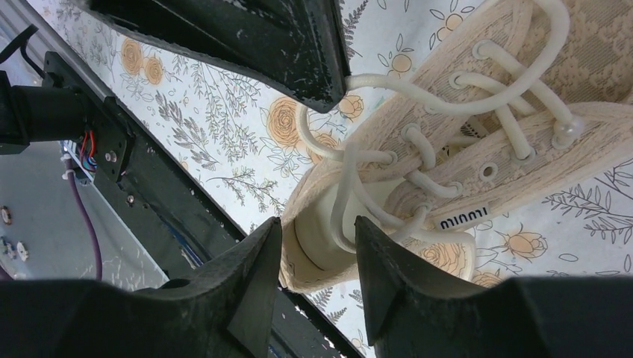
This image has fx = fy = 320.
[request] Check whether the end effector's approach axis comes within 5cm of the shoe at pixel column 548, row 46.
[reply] No
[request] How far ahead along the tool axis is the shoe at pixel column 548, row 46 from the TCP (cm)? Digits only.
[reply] 3.8
